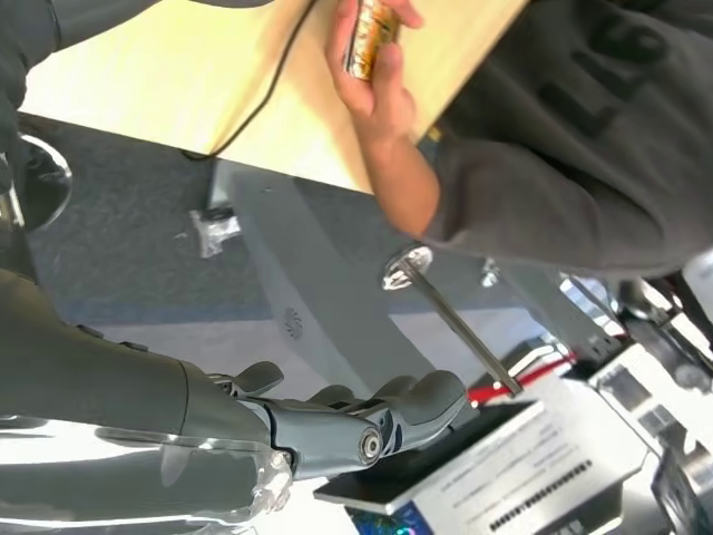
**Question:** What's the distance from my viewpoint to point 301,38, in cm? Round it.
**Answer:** The depth is 38 cm.

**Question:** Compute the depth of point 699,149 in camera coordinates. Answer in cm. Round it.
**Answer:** Its depth is about 56 cm.

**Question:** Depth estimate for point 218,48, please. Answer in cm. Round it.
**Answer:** The camera is 35 cm from point 218,48.

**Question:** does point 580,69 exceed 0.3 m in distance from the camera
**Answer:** Yes

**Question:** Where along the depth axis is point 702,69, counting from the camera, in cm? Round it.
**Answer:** Approximately 56 cm.

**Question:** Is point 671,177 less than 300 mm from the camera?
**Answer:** No

